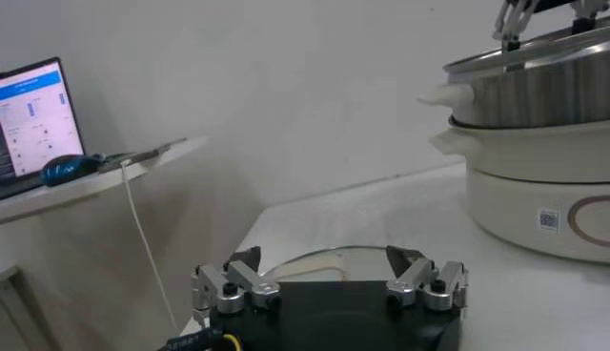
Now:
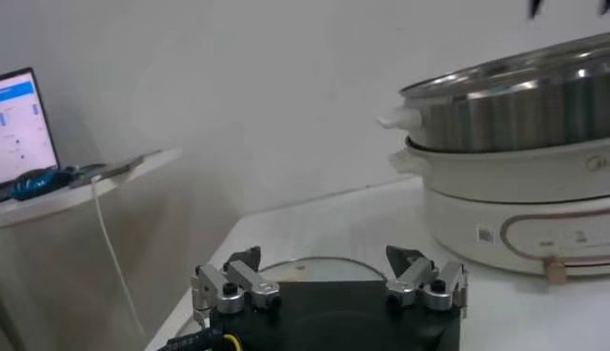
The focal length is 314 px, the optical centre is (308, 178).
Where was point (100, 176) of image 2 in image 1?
[129, 161]
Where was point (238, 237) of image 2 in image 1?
[262, 228]
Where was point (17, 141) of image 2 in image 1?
[45, 131]
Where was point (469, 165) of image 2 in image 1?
[531, 142]
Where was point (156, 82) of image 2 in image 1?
[180, 69]
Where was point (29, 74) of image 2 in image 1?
[55, 64]
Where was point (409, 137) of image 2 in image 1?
[453, 116]
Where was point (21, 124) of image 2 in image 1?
[48, 114]
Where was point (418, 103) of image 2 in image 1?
[467, 77]
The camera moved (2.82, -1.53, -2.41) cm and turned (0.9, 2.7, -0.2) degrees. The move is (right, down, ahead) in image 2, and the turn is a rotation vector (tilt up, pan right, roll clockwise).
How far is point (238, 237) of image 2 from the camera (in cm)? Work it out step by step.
Match in image 1: (262, 228)
Lens distortion: small
With the camera's turn undone = (262, 228) rotated by (-0.9, -2.7, 0.2) degrees = (246, 233)
Shift in x = 246 - 238 = 8 px, too small to triangulate
Estimated depth ~ 66.9 cm
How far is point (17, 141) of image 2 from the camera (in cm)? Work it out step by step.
Match in image 1: (45, 131)
Lens distortion: small
With the camera's turn undone = (45, 131) rotated by (-0.9, -2.7, 0.2) degrees = (20, 133)
Shift in y = 133 - 141 = -8 px, too small to triangulate
Estimated depth ~ 68.5 cm
